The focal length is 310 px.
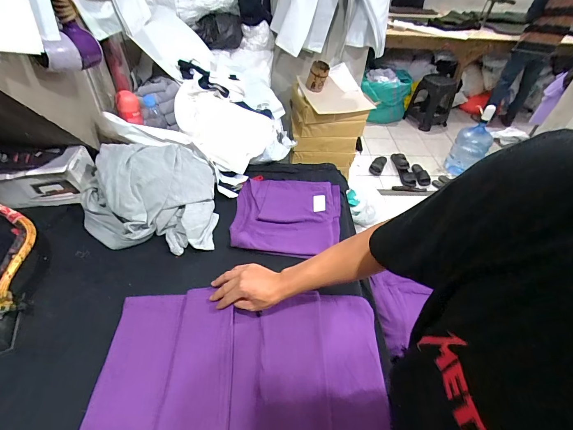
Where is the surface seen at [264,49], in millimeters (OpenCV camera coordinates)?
(-109, -808, 1508)

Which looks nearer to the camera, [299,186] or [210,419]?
[210,419]

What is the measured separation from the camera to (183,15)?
3.847ft

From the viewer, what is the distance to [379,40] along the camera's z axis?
1.732 metres

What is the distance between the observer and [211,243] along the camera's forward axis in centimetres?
79.1

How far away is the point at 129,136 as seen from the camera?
89.1 centimetres

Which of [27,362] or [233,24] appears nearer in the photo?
[27,362]

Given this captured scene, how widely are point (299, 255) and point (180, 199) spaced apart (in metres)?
0.342

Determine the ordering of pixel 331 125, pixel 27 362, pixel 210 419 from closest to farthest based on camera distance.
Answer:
pixel 210 419
pixel 27 362
pixel 331 125

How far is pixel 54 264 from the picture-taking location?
2.389 ft

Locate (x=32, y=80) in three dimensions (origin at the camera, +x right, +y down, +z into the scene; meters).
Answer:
(-0.519, -0.275, 0.633)

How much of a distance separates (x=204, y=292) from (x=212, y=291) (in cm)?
1.8

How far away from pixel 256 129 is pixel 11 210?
68.1 cm

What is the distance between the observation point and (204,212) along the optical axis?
82.4 centimetres

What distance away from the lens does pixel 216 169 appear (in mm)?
970

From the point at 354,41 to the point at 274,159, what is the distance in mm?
1088

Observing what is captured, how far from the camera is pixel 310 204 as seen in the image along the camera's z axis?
35.18 inches

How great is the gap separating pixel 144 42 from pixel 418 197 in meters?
2.102

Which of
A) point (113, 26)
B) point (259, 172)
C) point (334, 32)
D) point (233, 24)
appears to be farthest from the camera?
point (334, 32)

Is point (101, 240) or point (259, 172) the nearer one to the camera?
point (101, 240)

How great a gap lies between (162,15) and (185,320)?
3.387 ft

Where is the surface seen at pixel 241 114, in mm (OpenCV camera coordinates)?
(-150, -337, 1040)

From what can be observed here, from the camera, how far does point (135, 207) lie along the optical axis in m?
0.764
